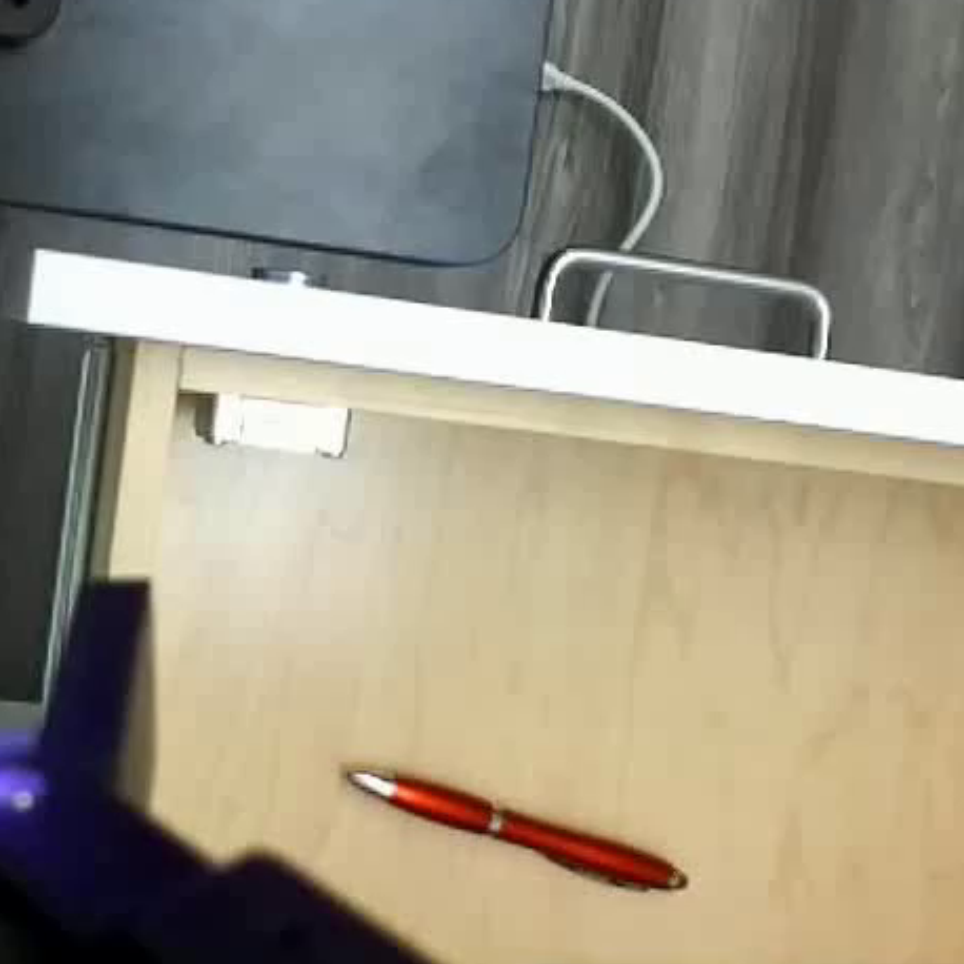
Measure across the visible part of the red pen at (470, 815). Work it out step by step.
Actual span ≈ 12.9 cm
Opposite edges: (346, 774), (684, 886)
Span in pixels = √((684 - 346)² + (886 - 774)²) = 356 px
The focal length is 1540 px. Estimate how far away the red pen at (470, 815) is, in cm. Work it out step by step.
Distance from the camera = focal length · actual span / span in pixels = 1540 · 12.9 / 356 = 55.8 cm
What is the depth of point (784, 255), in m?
1.292
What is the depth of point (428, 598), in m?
0.520
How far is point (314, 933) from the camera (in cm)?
9.2
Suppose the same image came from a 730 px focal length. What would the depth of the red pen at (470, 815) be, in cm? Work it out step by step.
Distance from the camera = focal length · actual span / span in pixels = 730 · 12.9 / 356 = 26.5 cm
